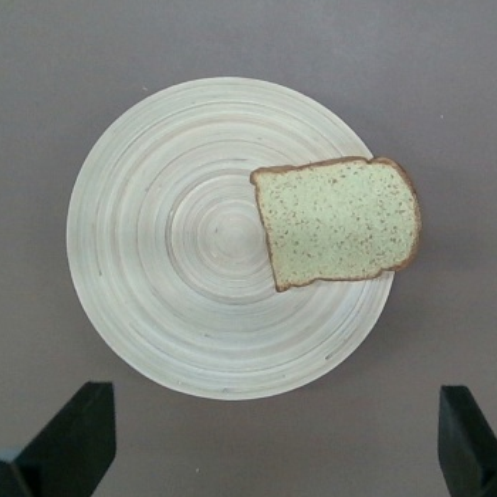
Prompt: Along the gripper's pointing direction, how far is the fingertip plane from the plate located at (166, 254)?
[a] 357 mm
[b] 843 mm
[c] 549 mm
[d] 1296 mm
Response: [a]

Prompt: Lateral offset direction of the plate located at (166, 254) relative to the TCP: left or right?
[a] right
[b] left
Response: [b]

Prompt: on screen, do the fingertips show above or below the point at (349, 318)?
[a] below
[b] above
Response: [a]

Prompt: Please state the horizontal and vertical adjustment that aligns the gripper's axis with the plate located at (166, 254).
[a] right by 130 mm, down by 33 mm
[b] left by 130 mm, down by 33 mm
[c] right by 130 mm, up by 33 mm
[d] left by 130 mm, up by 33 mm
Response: [b]

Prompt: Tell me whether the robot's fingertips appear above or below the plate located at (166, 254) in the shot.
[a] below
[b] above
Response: [a]

